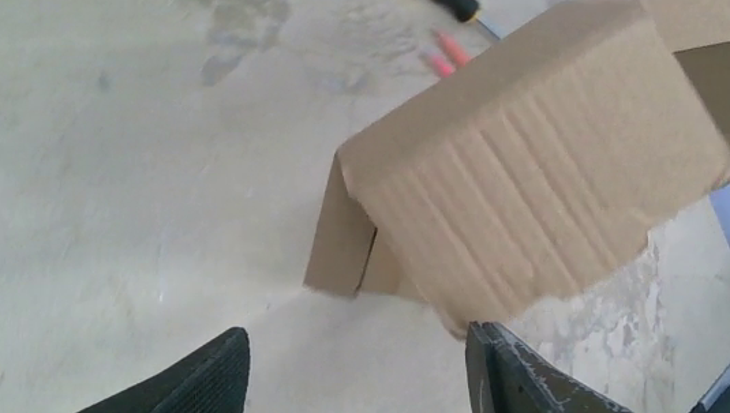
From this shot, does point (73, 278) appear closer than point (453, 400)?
Yes

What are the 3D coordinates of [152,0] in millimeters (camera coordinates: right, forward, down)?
(-117, 336, -114)

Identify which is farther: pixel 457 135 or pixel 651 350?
pixel 651 350

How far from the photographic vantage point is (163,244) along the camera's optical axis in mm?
295

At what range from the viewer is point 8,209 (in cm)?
26.2

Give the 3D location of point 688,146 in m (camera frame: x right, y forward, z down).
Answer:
(0.081, 0.143, -0.015)

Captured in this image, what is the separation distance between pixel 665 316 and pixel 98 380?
0.495 m

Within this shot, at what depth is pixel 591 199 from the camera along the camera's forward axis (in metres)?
0.144

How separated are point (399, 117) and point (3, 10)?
0.230 meters

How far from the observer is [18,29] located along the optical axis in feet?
0.950

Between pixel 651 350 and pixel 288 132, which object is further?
pixel 651 350

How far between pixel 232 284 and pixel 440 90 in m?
0.186

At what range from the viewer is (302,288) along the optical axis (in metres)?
0.331

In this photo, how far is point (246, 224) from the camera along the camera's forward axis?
1.065ft

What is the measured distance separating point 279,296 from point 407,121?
18.6 centimetres

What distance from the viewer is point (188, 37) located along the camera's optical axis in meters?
0.341

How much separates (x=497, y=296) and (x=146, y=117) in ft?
0.756

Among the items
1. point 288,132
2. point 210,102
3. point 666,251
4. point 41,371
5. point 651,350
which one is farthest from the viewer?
point 666,251

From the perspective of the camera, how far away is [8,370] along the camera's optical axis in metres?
0.243

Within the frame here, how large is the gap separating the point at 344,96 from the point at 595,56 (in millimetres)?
264

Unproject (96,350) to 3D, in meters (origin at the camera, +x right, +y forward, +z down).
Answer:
(-0.119, 0.263, 0.064)

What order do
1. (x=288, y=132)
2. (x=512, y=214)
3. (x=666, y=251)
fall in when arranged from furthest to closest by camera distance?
1. (x=666, y=251)
2. (x=288, y=132)
3. (x=512, y=214)

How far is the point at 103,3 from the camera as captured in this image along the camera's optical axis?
319 mm
